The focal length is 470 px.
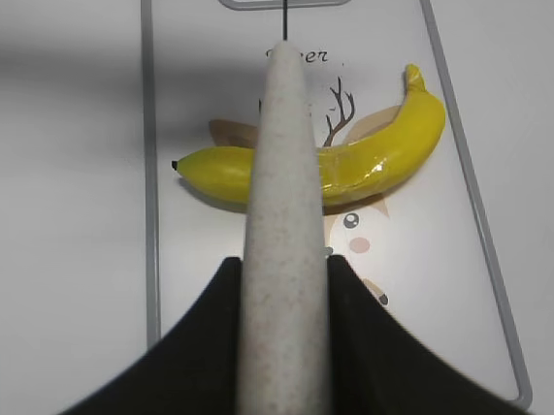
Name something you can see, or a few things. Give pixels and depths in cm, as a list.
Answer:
- handle (285,175): 11.2 cm
- banana (385,157): 29.0 cm

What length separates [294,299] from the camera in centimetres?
9.5

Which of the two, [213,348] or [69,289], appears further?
[69,289]

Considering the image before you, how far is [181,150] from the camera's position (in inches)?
12.84

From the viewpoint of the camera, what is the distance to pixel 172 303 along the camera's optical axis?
0.293 meters

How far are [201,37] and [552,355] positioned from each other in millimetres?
317

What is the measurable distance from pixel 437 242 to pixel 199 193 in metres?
0.157

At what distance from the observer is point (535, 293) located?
0.298 meters

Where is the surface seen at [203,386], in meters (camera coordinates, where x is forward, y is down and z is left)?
(0.069, 0.026, 0.010)

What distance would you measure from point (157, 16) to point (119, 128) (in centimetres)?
9.5

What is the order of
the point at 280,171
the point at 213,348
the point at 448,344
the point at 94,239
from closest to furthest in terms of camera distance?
the point at 213,348 → the point at 280,171 → the point at 448,344 → the point at 94,239

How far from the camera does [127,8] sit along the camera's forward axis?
0.367 m

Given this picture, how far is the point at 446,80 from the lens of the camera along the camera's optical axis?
13.42 inches

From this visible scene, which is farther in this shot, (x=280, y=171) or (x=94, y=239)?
(x=94, y=239)

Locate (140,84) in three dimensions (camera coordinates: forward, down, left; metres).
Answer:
(0.346, -0.089, 0.099)

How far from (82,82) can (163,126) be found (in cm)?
7.1

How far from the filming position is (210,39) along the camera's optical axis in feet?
1.161

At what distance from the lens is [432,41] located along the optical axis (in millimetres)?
351
